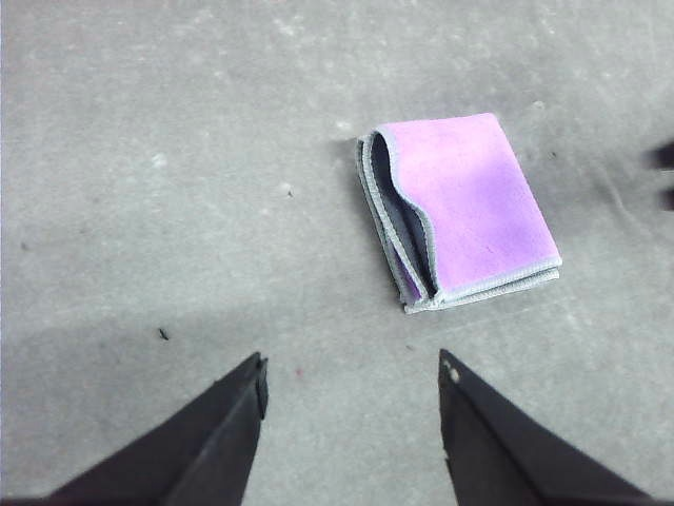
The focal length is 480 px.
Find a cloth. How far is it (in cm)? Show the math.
Location: (464, 234)
Endpoints: (427, 120), (487, 298)
Size in the image = sqrt((487 - 427)**2 + (298 - 120)**2) = 188 px
Actual size ~ 12.5 cm
Depth = focal length * actual size / size in the image = 480 * 12.5 / 188 = 31.9 cm
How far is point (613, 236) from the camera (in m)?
0.36
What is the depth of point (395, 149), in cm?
30.5
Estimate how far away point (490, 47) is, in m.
0.41
